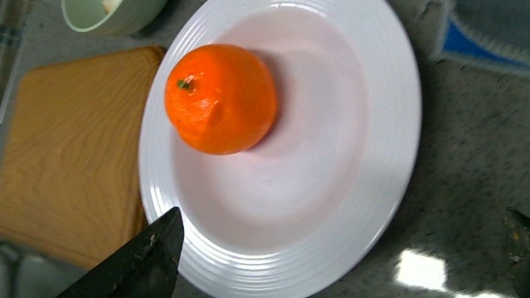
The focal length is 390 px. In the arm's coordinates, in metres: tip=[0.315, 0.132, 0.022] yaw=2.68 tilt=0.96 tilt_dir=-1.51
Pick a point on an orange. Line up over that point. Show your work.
Orange: pixel (221, 99)
Where the gripper would land: (456, 228)
Error right in the image ≈ -0.113 m
Error up in the image ≈ 0.074 m
Image right, in the arm's axes = (cos(yaw), sin(yaw)) = (cos(2.68), sin(2.68)) = (-0.895, 0.445)
Image up, in the arm's axes = (-sin(yaw), cos(yaw)) = (-0.445, -0.895)
Move = error right · image right + error up · image up = -0.113 · (-0.895, 0.445) + 0.074 · (-0.445, -0.895) = (0.068, -0.117) m
Goal = tip + move = (0.315, 0.132) + (0.068, -0.117) = (0.383, 0.015) m
Length of the move = √(0.068² + (-0.117)²) = 0.135 m
Lined up to begin with (within 0.02 m)? 0.135 ≥ 0.02, so no
